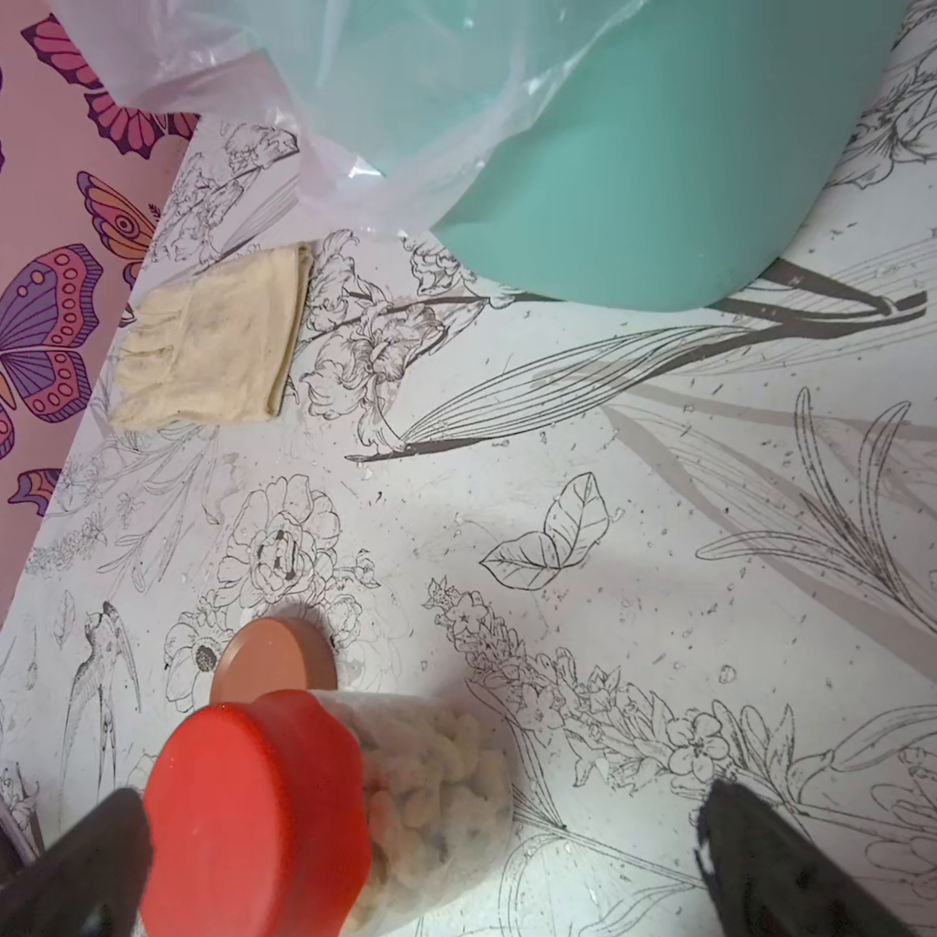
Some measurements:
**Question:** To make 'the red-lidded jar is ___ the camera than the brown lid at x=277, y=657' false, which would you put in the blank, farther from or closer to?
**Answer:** Farther from

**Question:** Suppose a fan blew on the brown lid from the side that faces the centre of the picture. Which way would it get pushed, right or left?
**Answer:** Left

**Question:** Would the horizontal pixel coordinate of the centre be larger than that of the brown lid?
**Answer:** Yes

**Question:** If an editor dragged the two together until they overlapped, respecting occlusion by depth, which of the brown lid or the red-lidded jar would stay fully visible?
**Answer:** The red-lidded jar

